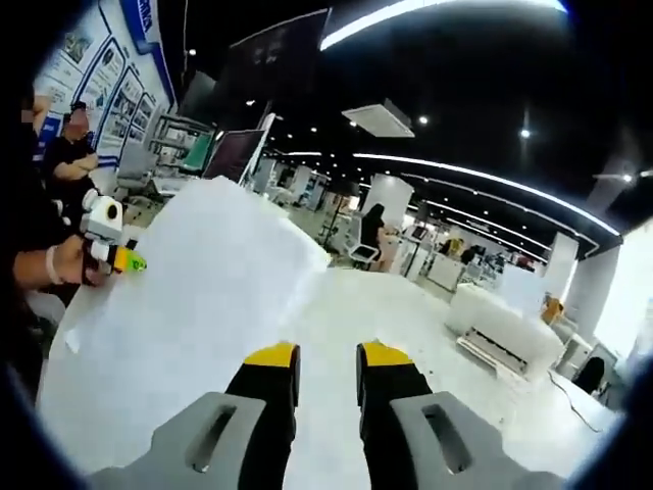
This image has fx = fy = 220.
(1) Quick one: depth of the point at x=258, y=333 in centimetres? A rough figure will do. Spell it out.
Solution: twenty-two centimetres
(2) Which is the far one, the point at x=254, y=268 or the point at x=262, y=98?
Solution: the point at x=262, y=98
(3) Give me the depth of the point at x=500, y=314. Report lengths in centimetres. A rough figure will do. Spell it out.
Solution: forty-four centimetres
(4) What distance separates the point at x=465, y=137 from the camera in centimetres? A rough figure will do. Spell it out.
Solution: two hundred sixty-one centimetres
